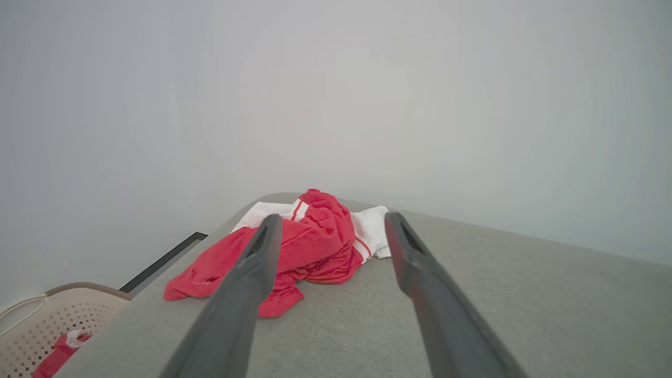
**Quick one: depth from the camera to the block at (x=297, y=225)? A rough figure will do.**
Not in this picture

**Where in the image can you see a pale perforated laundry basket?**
(x=52, y=315)

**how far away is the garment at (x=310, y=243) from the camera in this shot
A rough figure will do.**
10 inches

